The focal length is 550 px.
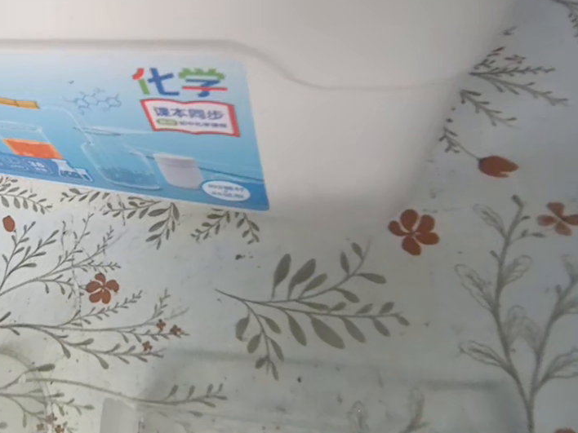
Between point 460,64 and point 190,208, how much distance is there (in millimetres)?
136

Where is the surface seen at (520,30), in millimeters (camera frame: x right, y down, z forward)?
(89, -75, 287)

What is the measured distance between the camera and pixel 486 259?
9.65 inches

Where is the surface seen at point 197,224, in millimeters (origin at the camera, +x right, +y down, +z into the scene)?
(-41, 4, 253)

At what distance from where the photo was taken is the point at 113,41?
0.142m

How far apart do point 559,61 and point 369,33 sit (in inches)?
6.67

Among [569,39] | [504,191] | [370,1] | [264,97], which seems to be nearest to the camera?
[370,1]

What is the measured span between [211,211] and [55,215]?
77 mm

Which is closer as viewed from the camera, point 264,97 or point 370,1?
point 370,1

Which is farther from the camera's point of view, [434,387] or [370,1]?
[434,387]

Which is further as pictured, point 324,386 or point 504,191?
point 504,191

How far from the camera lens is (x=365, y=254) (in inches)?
9.69

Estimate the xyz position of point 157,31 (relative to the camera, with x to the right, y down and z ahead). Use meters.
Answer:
(-0.032, -0.044, 0.136)

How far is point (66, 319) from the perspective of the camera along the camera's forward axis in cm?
23.5

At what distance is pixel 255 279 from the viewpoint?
242 millimetres

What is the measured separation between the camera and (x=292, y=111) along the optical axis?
0.166m

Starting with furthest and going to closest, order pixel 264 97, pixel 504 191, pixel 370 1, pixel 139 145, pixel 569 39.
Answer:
pixel 569 39 > pixel 504 191 > pixel 139 145 > pixel 264 97 > pixel 370 1

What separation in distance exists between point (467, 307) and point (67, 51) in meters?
0.166

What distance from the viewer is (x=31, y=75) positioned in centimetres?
16.0

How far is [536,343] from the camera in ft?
0.763

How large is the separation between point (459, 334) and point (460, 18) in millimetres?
129

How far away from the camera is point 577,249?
246 mm

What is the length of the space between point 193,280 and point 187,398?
4.6 cm
